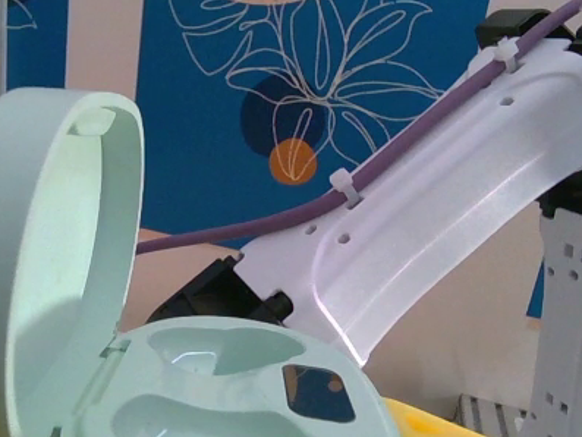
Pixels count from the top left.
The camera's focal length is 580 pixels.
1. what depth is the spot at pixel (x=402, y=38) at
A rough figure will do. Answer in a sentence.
The spot at pixel (x=402, y=38) lies at roughly 68 centimeters from the camera.
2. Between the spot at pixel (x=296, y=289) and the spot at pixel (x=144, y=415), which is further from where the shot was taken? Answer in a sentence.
Of the spot at pixel (x=144, y=415) and the spot at pixel (x=296, y=289), the more remote from the camera is the spot at pixel (x=296, y=289).
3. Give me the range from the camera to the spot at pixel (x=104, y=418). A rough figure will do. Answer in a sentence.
In this image, the depth of the spot at pixel (x=104, y=418) is roughly 7 centimeters.
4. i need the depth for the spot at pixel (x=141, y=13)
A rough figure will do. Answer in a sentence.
The depth at the spot at pixel (x=141, y=13) is 74 centimeters.
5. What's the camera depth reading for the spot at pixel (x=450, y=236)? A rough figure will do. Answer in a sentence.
From the viewpoint of this photo, the spot at pixel (x=450, y=236) is 25 centimeters away.
